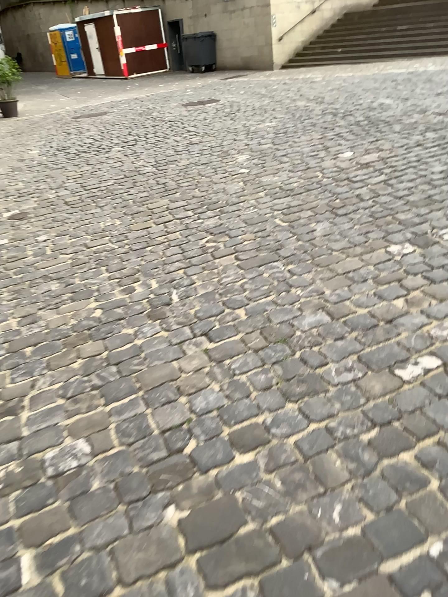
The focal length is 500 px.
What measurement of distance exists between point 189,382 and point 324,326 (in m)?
0.70

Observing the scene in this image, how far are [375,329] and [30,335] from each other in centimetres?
174

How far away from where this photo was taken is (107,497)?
166 centimetres

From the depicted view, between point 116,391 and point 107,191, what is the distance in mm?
3243

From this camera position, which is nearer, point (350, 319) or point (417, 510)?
point (417, 510)

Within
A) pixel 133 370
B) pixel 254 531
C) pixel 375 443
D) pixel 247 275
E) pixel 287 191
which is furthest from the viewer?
pixel 287 191

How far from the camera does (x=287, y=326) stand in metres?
2.39

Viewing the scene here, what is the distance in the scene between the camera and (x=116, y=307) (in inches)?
108

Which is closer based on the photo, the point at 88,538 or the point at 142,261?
the point at 88,538

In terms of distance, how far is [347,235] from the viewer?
3209 millimetres

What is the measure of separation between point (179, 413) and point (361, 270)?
4.54 feet

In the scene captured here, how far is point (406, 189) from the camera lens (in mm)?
3803

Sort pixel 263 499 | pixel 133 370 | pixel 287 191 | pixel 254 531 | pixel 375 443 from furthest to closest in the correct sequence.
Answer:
pixel 287 191, pixel 133 370, pixel 375 443, pixel 263 499, pixel 254 531

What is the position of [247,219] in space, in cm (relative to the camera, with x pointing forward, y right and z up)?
(369, 17, 58)

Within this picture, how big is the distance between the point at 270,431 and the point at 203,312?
2.99 ft

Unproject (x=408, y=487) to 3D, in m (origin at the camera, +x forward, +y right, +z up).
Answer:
(1.54, 0.57, -0.59)

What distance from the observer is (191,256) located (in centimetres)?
321

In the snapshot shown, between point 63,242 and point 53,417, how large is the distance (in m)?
2.01

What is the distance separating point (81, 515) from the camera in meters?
1.61

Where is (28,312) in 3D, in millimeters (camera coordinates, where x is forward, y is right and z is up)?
(2832, -1119, -89)

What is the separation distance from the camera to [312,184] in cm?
423

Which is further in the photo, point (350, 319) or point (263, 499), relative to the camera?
point (350, 319)

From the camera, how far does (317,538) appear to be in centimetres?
143
